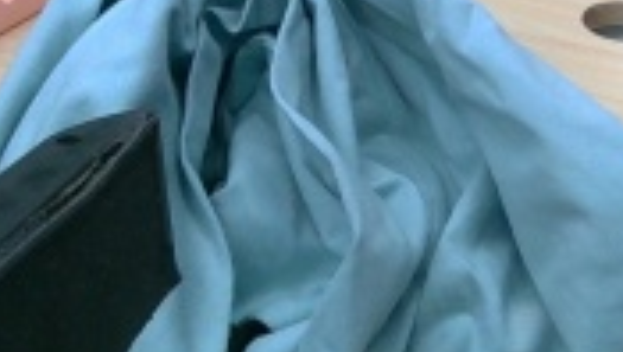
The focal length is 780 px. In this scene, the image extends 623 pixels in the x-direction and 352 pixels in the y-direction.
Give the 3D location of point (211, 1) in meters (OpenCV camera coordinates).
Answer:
(-0.034, -0.062, 0.276)

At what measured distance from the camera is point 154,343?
21.1 centimetres

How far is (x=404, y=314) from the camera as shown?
0.235 m

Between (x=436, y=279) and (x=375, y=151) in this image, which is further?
(x=375, y=151)

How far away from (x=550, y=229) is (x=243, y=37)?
0.134 meters

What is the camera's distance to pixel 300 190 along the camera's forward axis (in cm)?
25.5

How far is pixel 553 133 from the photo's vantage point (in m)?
0.216

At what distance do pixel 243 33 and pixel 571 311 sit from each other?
0.152 metres

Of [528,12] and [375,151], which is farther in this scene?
[528,12]

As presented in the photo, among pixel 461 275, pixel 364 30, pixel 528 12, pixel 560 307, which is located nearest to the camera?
pixel 560 307

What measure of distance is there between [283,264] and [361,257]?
52 mm

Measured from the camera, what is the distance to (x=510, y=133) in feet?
0.747

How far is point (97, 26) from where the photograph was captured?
0.268 m

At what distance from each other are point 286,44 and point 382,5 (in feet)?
0.160

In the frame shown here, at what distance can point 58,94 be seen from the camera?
238mm

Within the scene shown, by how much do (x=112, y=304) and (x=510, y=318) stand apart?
172mm

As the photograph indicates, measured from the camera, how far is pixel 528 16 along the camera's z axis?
45.0cm

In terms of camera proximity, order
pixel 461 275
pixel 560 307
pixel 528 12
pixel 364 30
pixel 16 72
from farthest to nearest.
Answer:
pixel 528 12 > pixel 364 30 > pixel 16 72 > pixel 461 275 > pixel 560 307

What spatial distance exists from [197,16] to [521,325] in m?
0.146

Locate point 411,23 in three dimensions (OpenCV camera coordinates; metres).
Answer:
(0.036, -0.055, 0.275)

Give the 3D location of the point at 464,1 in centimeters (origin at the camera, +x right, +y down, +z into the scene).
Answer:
(5.1, -5.8, 24.8)

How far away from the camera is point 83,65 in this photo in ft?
0.786

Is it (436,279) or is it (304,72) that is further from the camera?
(304,72)
